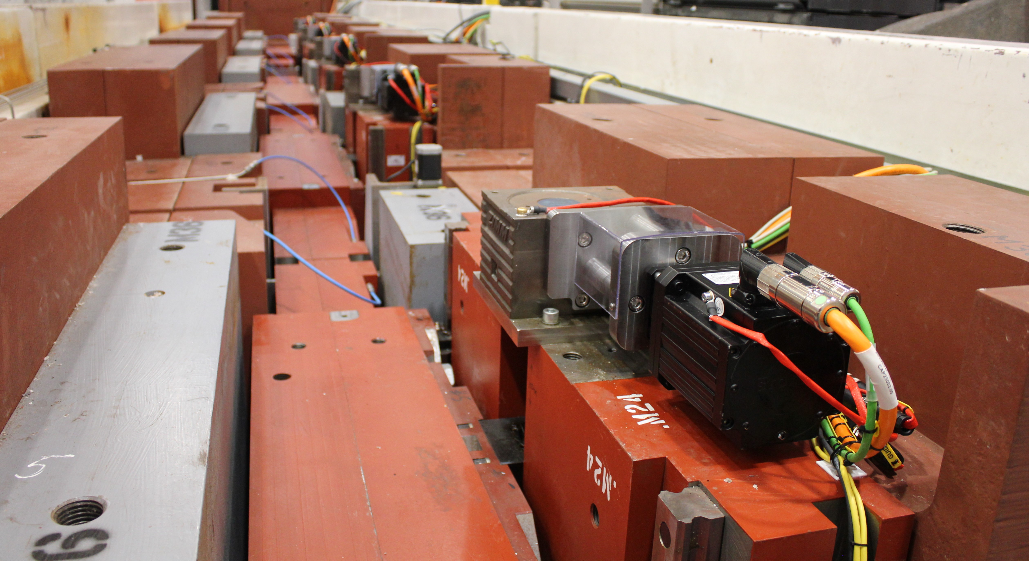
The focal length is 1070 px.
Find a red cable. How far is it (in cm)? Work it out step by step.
Pixel: (789, 365)
Opposite edges: (709, 316), (863, 423)
Size in pixels = √((863 - 709)² + (423 - 316)²) = 188 px
True size ≈ 16.2 cm
Depth = focal length × true size / size in pixels = 1070 × 16.2 / 188 = 92.2 cm
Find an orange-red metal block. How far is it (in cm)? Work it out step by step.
Pixel: (358, 448)
Opposite edges: (261, 316), (440, 559)
Size in pixels = √((440 - 261)² + (559 - 316)²) = 302 px
True size ≈ 33.7 cm
Depth = focal length × true size / size in pixels = 1070 × 33.7 / 302 = 119.4 cm
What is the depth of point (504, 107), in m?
2.859
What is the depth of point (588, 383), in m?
1.068
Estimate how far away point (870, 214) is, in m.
1.077
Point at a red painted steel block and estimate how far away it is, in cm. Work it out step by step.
Pixel: (684, 157)
Opposite edges: (536, 141), (879, 163)
Size in pixels = √((879 - 536)² + (163 - 141)²) = 344 px
True size ≈ 45.8 cm
Depth = focal length × true size / size in pixels = 1070 × 45.8 / 344 = 142.5 cm
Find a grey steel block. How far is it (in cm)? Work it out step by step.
Pixel: (418, 245)
Opposite edges: (411, 307), (424, 189)
Size in pixels = √((424 - 411)² + (307 - 189)²) = 119 px
True size ≈ 22.0 cm
Depth = focal length × true size / size in pixels = 1070 × 22.0 / 119 = 197.8 cm
